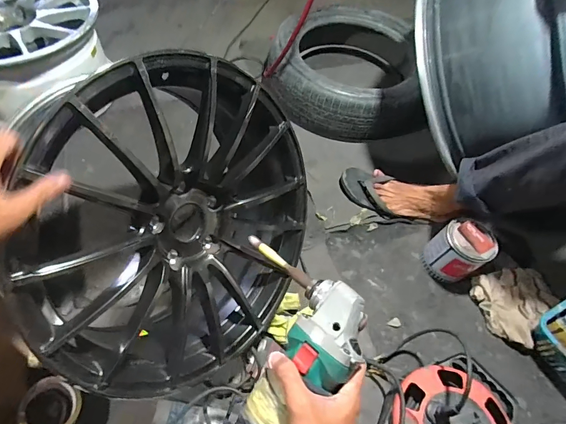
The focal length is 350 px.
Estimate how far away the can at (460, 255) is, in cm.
79.7
